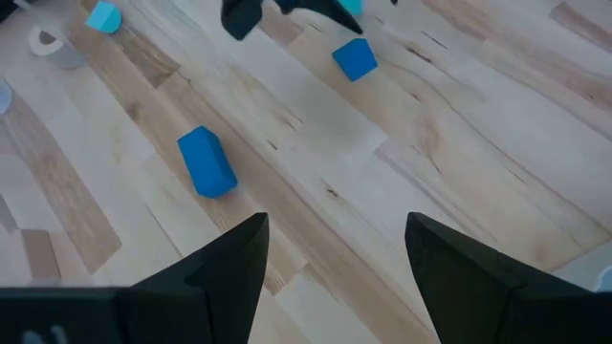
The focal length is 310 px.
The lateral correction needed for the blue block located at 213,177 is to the left.
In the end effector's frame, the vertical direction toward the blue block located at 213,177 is down.
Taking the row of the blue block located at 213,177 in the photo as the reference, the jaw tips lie below it.
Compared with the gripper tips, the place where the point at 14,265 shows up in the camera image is lower.
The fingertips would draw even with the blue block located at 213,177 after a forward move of 16.7 cm.
